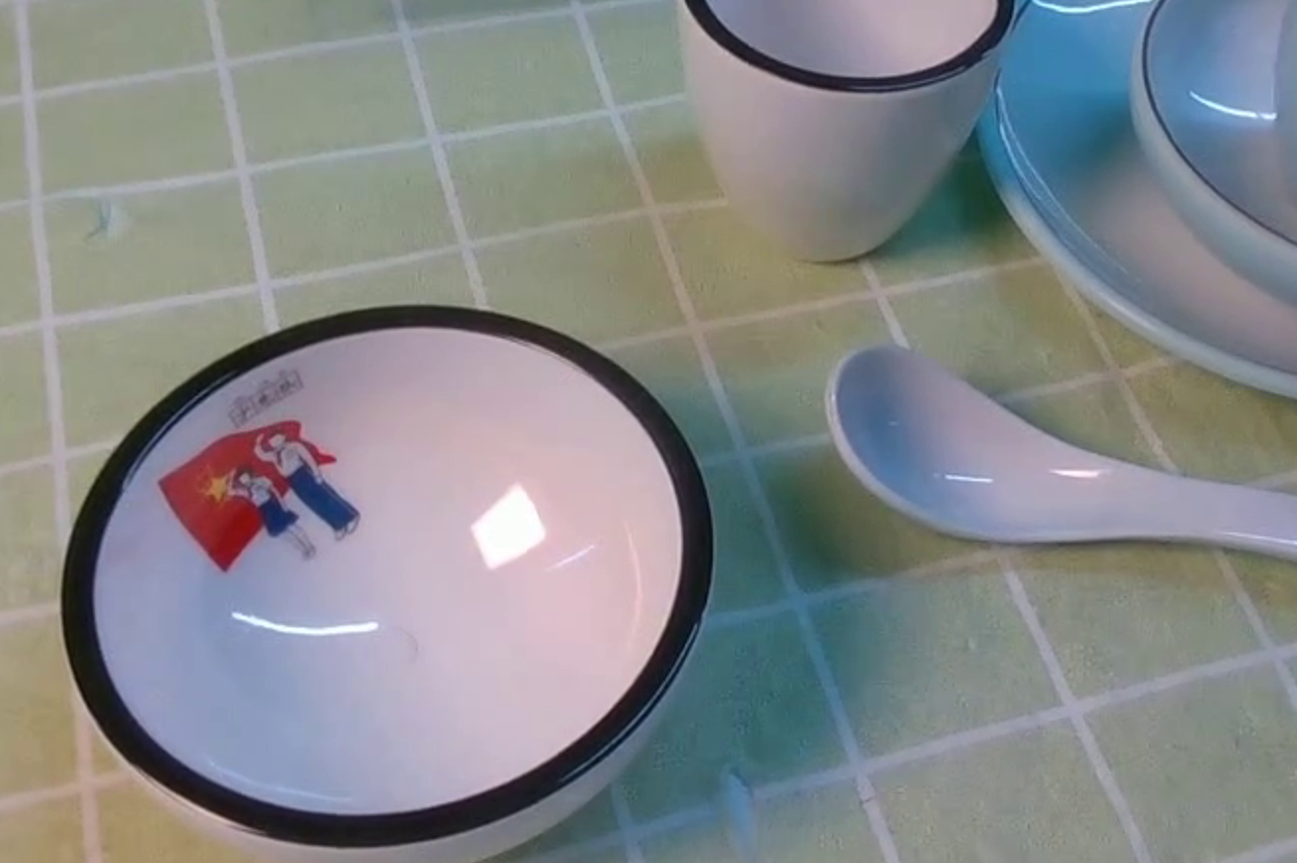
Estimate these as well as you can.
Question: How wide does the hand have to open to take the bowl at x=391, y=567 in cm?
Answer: 11.6 cm wide.

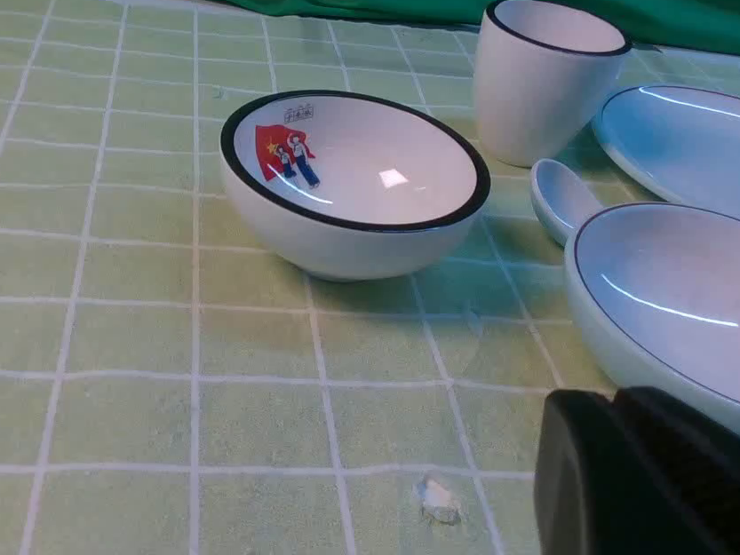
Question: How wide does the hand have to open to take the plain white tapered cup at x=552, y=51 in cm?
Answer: 6.8 cm wide.

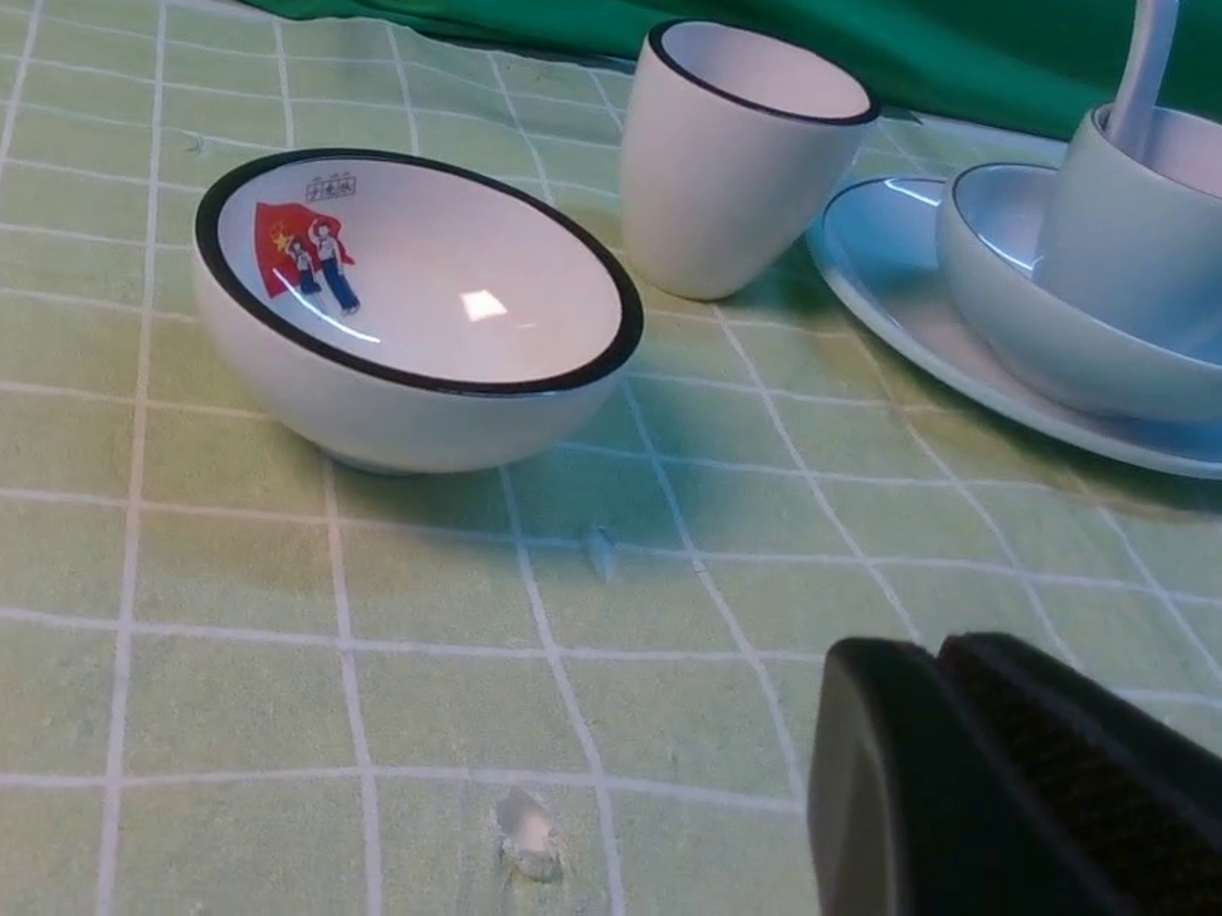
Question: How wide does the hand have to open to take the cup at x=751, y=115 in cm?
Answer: 6.9 cm wide.

